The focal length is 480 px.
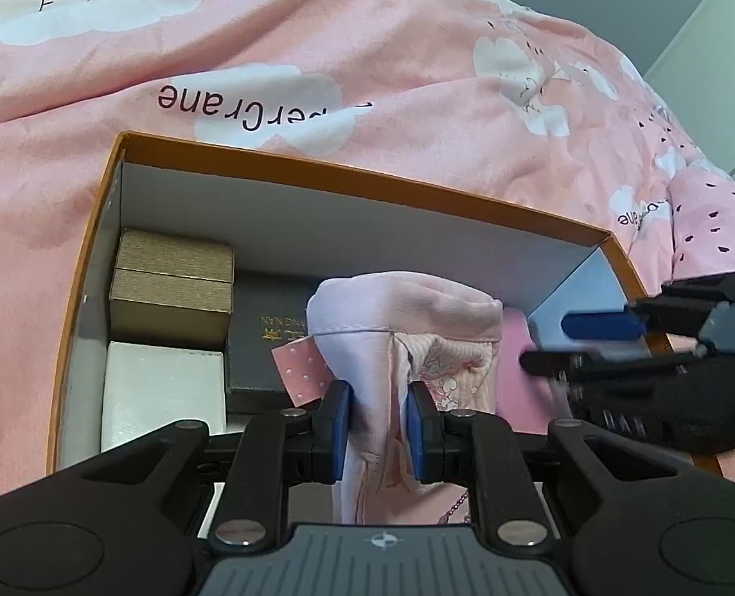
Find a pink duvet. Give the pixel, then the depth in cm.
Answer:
[188,42], 30.8 cm

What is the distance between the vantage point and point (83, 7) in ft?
0.97

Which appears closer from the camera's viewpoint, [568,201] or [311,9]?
[311,9]

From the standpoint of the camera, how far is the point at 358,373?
0.460 feet

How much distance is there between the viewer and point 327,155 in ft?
1.14

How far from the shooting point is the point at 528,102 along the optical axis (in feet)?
1.94

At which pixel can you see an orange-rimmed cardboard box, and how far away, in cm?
[355, 183], 22.4 cm

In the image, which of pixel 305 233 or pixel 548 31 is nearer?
pixel 305 233

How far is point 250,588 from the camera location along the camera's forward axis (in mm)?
51

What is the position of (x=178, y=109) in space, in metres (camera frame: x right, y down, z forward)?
(-0.138, -0.135, 0.309)

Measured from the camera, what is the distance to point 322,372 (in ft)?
0.49

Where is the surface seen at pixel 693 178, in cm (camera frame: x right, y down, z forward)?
(46.0, -16.5, 55.0)

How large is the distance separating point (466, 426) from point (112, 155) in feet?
0.54

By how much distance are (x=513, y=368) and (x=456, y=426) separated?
225 millimetres

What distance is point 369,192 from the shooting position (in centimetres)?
23.0

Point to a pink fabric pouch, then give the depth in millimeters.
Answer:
(413, 324), 147 millimeters

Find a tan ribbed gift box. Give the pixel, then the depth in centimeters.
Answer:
(168, 287), 20.9 centimeters

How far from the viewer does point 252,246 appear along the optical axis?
246mm

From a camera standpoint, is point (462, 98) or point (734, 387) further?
point (462, 98)

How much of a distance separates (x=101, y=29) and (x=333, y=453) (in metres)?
0.36

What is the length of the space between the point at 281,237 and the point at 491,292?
0.508 feet

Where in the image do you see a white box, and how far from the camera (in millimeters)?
(162, 394), 209 millimeters
